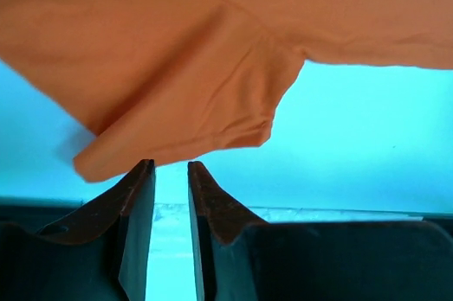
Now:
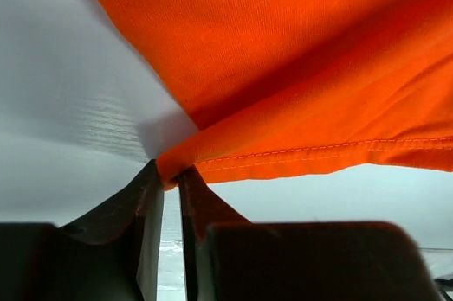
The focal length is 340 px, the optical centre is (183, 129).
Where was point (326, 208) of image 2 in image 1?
[293, 173]
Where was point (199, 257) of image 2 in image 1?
on the gripper
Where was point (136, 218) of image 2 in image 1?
on the gripper
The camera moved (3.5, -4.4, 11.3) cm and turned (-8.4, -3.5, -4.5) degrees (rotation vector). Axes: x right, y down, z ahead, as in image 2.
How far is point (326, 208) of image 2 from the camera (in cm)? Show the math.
In image 1: (293, 173)
Lens distortion: small
Corrected for the turn = (293, 173) rotated by (8.4, 3.5, 4.5) degrees = (313, 133)
Shift in y = 133 − 208 = -75 px
Pixels from centre = 133 − 129 = 4 px
Depth = (focal length × move down − pixels from centre × move ahead) / shift = (340 × (-4.4) − 4 × 11.3) / (-75) = (-1496 − 45.2) / (-75) = -1541.2 / (-75) = 20.5 cm
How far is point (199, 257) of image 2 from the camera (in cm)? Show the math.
In image 1: it moves with the camera, so can't triangulate
Depth by eye ≈ 4.5 cm
